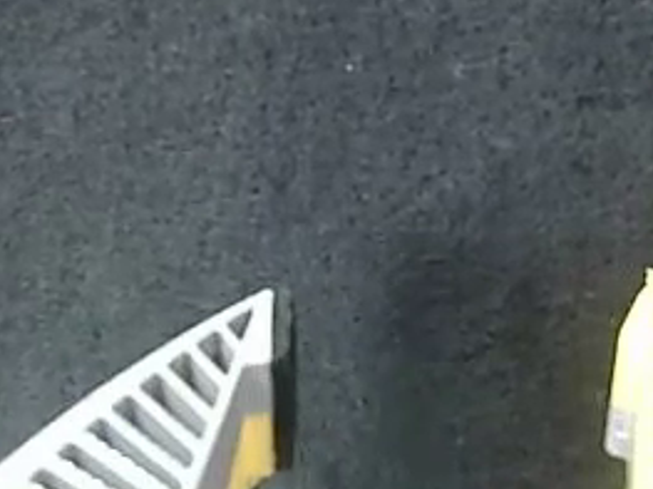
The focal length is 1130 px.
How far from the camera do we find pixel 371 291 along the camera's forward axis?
0.142 m

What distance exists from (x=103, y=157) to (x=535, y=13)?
6.0 cm

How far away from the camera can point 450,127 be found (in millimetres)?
139

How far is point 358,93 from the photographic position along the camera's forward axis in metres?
0.141

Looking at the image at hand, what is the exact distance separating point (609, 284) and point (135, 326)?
6.1 centimetres

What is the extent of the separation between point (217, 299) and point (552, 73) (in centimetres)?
5.1

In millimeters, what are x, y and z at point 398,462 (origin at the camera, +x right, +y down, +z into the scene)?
(9, 27, 142)

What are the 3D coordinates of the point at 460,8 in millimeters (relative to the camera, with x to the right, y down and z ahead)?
(17, -29, 138)

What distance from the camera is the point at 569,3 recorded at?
134mm

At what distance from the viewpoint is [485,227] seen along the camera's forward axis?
0.138 m

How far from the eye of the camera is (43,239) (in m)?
0.154

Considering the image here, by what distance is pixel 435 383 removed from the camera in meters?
0.141

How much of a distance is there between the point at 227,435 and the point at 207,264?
46 mm

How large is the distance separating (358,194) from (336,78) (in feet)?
0.050

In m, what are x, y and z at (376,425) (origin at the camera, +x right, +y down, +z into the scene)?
(0.006, 0.022, 0.143)

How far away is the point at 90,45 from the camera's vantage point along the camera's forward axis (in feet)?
0.495

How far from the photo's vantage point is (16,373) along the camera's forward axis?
156mm
